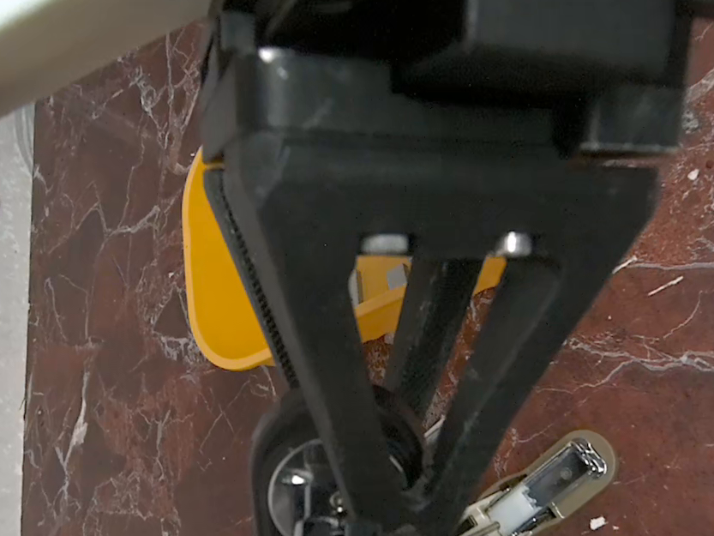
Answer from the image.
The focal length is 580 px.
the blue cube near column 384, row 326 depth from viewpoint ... no blue cube in this image
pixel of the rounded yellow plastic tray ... column 213, row 284
